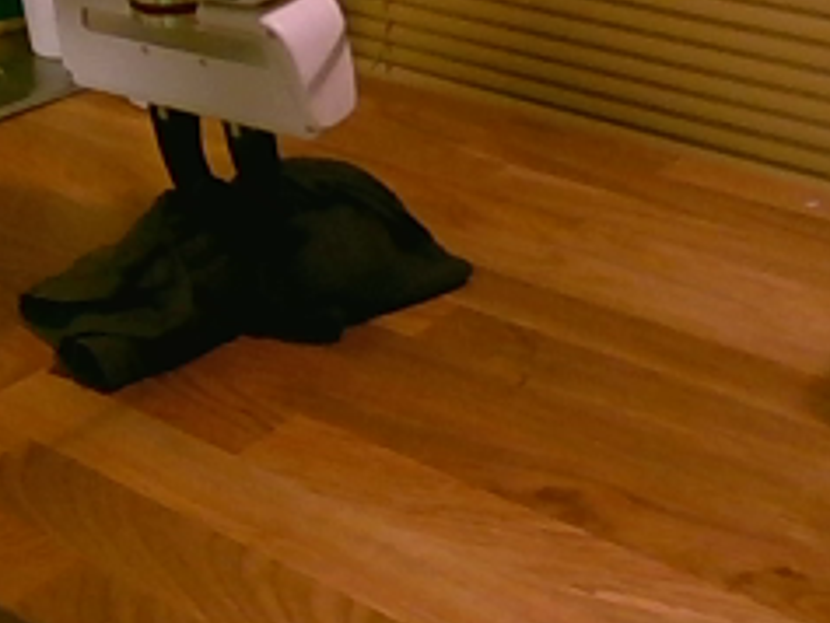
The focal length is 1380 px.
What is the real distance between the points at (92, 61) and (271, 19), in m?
0.163
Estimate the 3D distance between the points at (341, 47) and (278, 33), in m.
0.039
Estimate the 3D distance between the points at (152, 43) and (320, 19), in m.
0.115
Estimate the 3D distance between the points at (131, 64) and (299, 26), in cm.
13.8
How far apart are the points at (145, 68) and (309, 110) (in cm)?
12.3
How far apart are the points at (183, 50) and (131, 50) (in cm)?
4.3
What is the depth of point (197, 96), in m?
0.764
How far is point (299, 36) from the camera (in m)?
0.695
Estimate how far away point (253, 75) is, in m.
0.730
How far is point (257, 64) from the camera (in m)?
0.724
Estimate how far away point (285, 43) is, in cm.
69.5
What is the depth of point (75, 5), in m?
0.786
